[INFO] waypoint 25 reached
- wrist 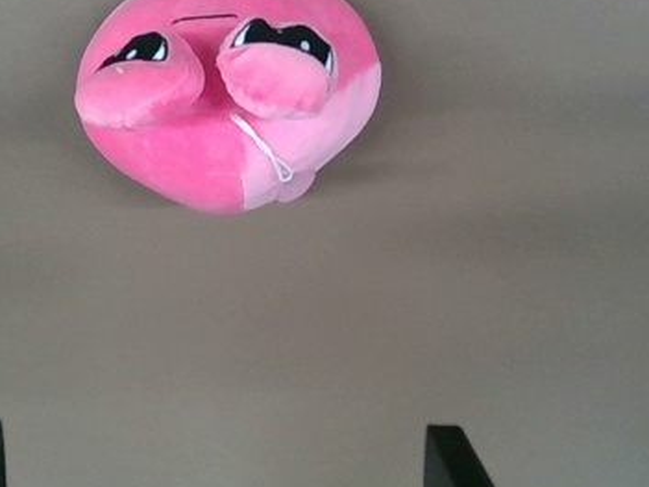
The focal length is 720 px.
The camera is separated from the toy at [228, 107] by 35.0 centimeters.
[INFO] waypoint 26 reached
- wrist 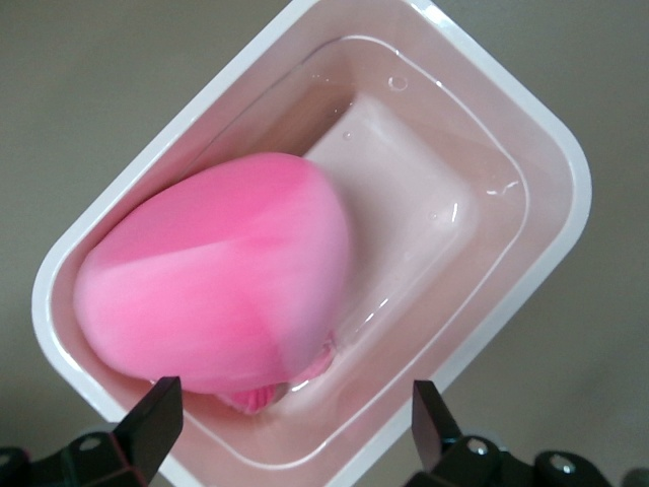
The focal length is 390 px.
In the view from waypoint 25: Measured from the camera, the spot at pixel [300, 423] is 61.5 centimeters away.
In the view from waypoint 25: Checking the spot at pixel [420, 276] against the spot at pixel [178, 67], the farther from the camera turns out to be the spot at pixel [420, 276].
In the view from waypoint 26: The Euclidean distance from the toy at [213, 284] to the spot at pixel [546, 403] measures 33.8 centimeters.
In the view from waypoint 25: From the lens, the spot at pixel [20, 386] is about 59.2 centimeters away.
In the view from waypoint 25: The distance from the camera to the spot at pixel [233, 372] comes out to 59.4 centimeters.
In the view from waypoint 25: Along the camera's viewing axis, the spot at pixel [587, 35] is 50.2 centimeters out.
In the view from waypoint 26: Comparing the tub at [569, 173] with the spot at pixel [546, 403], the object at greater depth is the spot at pixel [546, 403].
